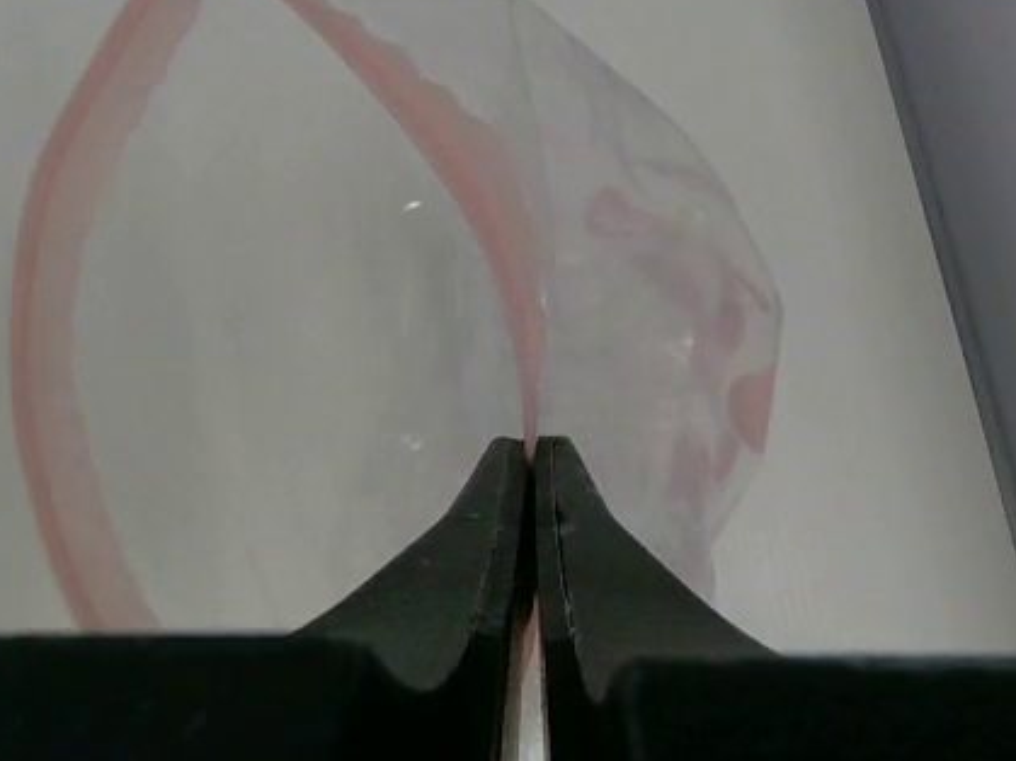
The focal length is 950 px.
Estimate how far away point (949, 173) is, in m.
0.497
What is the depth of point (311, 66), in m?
0.410
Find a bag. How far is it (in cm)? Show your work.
Pixel: (357, 226)
Edges: (15, 265), (762, 265)
Apparent span = 762 - 15 = 747 px
Real span ~ 31.6 cm
Distance from the camera = focal length * real span / apparent span = 950 * 31.6 / 747 = 40.2 cm
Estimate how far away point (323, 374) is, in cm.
38.3
